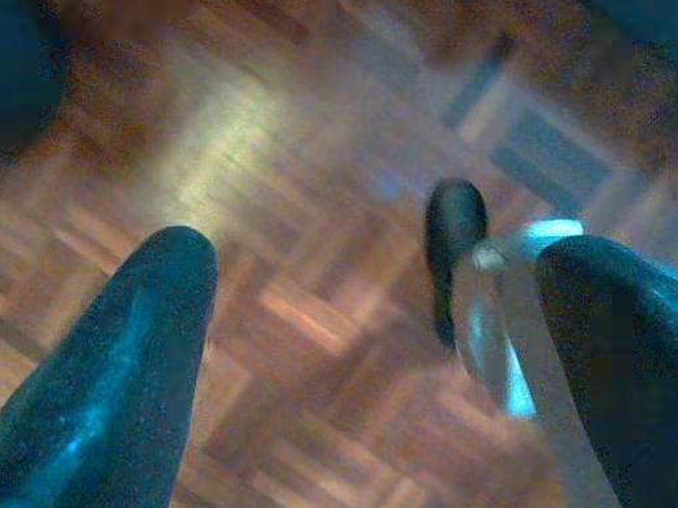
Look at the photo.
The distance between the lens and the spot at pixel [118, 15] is 59.5 cm.
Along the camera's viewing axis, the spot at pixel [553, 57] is 61.4 cm out.
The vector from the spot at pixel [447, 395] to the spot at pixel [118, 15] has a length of 59.0 cm.
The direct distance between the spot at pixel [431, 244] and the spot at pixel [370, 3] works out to 28.7 cm.
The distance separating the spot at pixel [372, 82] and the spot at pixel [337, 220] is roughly 16.5 cm.
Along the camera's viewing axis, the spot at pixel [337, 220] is 62.7 cm out.
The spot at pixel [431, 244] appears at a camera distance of 63.0 cm.
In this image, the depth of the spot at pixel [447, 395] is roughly 65.7 cm.
